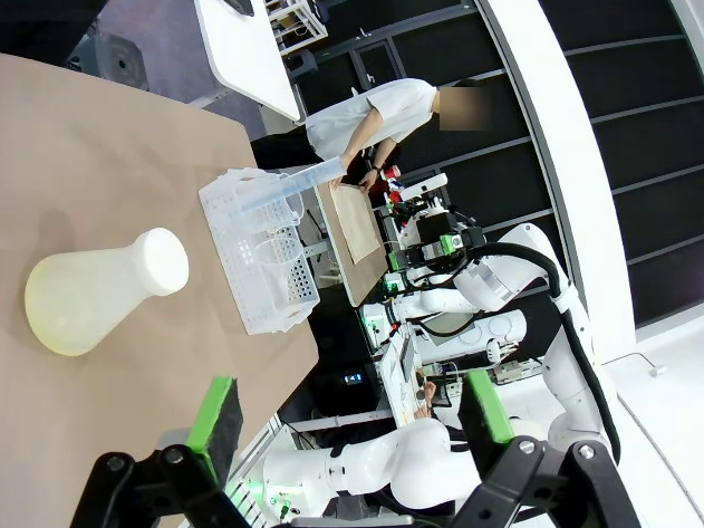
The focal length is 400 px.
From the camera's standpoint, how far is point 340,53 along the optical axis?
474.1 centimetres

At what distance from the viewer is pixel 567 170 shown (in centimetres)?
412.6

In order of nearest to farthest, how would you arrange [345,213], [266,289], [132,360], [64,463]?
[64,463]
[132,360]
[266,289]
[345,213]

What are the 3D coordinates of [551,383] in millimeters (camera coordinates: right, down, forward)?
(372, 221, 667)

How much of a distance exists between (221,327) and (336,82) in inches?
191.67

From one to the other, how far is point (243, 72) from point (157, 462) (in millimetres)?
1136

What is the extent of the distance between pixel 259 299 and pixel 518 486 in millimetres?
618

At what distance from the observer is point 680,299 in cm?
397.7

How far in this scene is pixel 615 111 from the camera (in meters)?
3.861

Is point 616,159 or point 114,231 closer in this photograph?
point 114,231

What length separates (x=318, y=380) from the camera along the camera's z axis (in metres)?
2.624

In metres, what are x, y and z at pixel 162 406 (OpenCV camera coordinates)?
(-0.233, 0.175, 0.437)

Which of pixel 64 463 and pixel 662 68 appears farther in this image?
pixel 662 68

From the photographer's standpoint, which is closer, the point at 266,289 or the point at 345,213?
the point at 266,289

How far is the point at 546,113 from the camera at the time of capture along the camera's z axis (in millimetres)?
4093

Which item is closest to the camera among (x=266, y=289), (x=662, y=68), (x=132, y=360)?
(x=132, y=360)

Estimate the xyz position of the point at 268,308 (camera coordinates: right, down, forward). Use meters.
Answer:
(-0.142, 0.075, 0.670)

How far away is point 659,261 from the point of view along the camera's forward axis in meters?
3.994

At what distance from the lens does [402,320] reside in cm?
186.3

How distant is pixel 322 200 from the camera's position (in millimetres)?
1724

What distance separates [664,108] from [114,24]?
5.628 metres

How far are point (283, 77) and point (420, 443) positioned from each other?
4.150 feet

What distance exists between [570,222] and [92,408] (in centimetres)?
480.4
